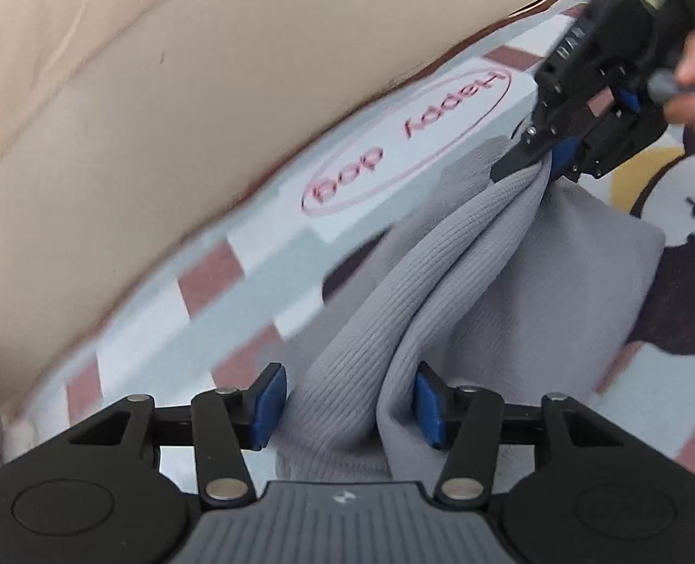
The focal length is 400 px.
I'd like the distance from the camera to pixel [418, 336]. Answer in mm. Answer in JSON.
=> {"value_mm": 138}
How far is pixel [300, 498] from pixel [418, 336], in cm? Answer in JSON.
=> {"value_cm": 8.6}
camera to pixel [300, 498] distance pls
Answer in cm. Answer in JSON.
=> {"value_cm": 6.1}
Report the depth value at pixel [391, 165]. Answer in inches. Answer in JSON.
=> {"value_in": 13.6}
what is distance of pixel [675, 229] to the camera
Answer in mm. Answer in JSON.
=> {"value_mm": 219}
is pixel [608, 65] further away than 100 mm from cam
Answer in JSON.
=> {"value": true}
